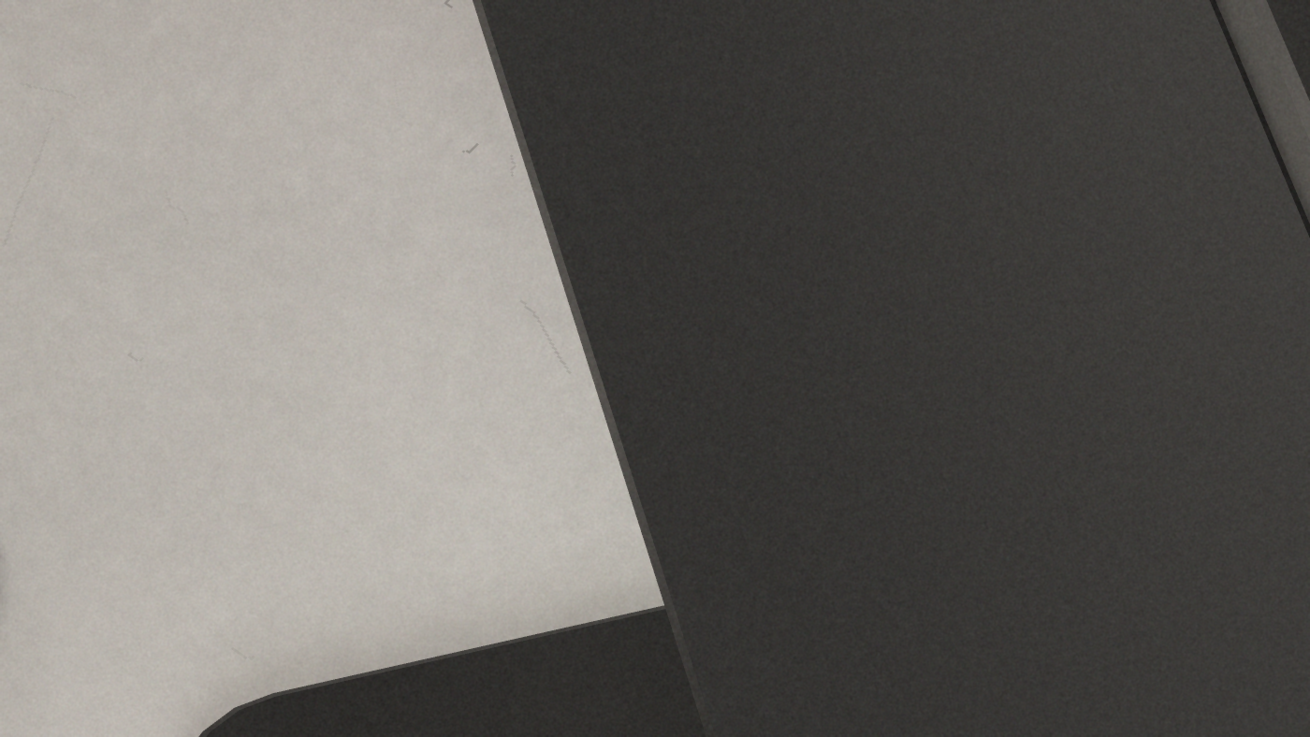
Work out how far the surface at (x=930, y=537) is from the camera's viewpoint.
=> 59.9 centimetres.
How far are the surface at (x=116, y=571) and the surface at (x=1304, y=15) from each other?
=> 58.8 centimetres.
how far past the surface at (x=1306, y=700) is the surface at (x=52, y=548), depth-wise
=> 53.4 centimetres.
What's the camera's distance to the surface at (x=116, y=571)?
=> 98.4 centimetres.
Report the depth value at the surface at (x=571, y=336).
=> 101.7 centimetres.
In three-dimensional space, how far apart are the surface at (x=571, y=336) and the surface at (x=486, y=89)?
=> 6.6 centimetres.
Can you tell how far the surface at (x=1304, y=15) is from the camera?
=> 42.3 centimetres.
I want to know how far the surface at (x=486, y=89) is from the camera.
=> 105.2 centimetres.
